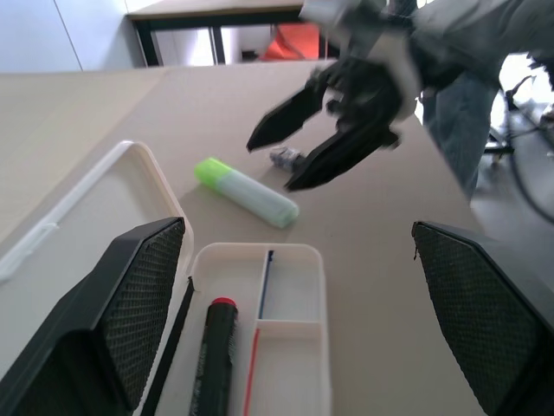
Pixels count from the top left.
Prompt: Report the depth value at the pale green highlighter @ <246, 191>. Measure in meters.
Response: 0.287 m

Prompt: distance from the pale green highlighter @ <246, 191> to the point at <436, 302>, in meters?
Response: 0.213 m

Prompt: For this image, determine the depth of the point at <13, 289>. Measure in meters.
Response: 0.112 m

Prompt: Which is closer: the point at <436, 302>, the point at <48, 19>?
Response: the point at <436, 302>

Prompt: Estimate the distance between the camera and the point at <165, 352>. Measure in meters.
Response: 0.181 m

Prompt: How far is the point at <334, 165> beyond the point at <131, 390> as seen from the camera, in meters?
Response: 0.143 m

Prompt: What depth would a depth sensor at the camera report for the point at <112, 223>, in meters?
Response: 0.168 m

